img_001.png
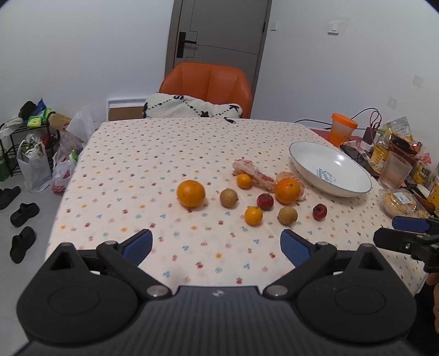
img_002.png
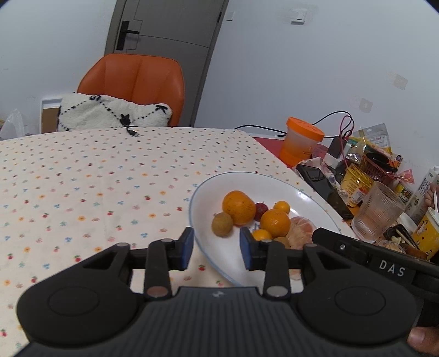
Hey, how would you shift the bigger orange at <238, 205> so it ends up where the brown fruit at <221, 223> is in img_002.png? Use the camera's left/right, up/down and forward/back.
Left by 2.0 cm, down by 1.9 cm and back by 1.4 cm.
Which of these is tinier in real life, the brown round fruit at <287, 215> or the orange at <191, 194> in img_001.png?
The brown round fruit.
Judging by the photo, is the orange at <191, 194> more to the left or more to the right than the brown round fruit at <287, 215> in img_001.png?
Left.
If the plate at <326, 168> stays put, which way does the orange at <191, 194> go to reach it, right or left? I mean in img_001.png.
Right.
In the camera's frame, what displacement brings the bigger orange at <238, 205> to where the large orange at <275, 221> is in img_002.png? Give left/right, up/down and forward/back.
Right by 4.4 cm, down by 2.0 cm and back by 0.0 cm.
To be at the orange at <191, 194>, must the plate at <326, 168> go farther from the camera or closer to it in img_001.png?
Closer.
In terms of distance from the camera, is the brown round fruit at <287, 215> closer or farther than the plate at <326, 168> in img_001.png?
Closer.
